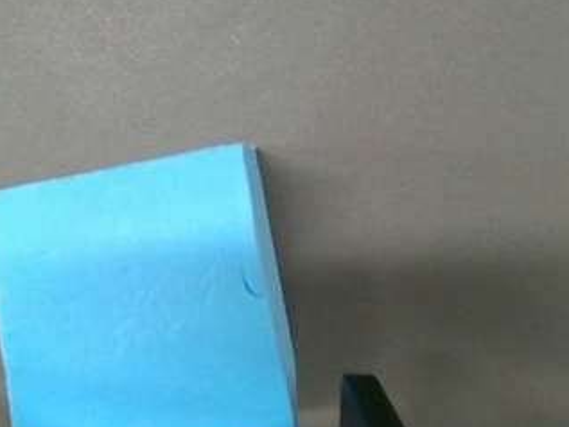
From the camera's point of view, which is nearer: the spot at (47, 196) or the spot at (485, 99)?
spot at (47, 196)
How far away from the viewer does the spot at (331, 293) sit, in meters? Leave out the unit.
0.202
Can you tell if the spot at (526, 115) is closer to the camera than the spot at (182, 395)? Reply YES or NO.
NO
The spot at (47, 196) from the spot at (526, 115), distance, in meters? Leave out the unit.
0.133
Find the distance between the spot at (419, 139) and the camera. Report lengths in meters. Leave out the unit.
0.200
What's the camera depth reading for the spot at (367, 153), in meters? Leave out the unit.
0.200
